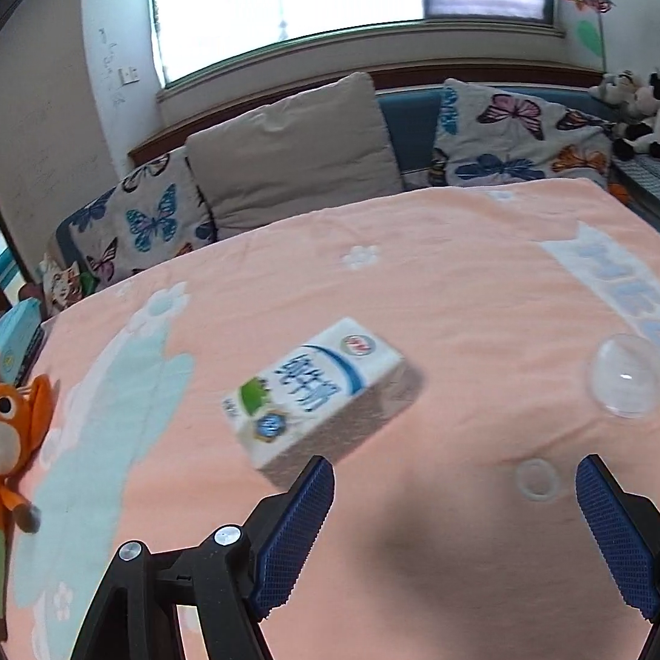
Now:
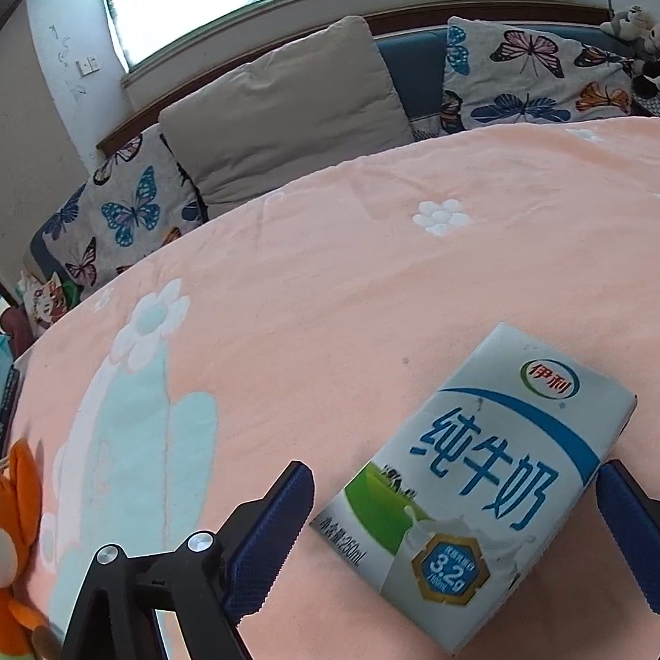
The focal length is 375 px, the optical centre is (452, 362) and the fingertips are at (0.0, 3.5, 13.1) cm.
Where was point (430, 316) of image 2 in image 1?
[328, 318]
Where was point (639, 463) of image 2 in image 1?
[422, 418]
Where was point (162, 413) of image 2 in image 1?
[157, 365]
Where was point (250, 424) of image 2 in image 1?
[210, 373]
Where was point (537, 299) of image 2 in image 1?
[394, 312]
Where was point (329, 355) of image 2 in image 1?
[264, 336]
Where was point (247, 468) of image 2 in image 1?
[202, 398]
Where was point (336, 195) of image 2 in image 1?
[298, 236]
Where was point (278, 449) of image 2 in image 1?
[222, 387]
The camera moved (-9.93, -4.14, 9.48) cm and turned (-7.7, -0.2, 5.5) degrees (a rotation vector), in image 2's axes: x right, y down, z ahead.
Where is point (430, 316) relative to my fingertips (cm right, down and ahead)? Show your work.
Same point in image 1: (328, 318)
Lens distortion: too large to triangulate
Depth by eye ~ 20.5 cm
Right of the camera = (x - centre x) * depth / focal length = (430 - 452) * 20.5 / 375 = -1.2 cm
Down from the camera = (y - centre y) * depth / focal length = (316 - 362) * 20.5 / 375 = -2.5 cm
Offset = (right, down, depth) - fingertips = (-1.2, -2.5, 20.5) - (0.0, 3.5, 13.1) = (-1.2, -6.0, 7.4) cm
Would the fingertips close on that exact spot? no
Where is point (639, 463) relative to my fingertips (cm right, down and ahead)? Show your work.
Same point in image 1: (422, 418)
Lens distortion: too large to triangulate
Depth by eye ~ 14.9 cm
Right of the camera ~ 8.4 cm
Down from the camera ~ 4.6 cm
Offset = (right, down, depth) - fingertips = (8.4, 4.6, 14.9) - (0.0, 3.5, 13.1) = (8.4, 1.1, 1.8) cm
Would the fingertips close on that exact spot? no
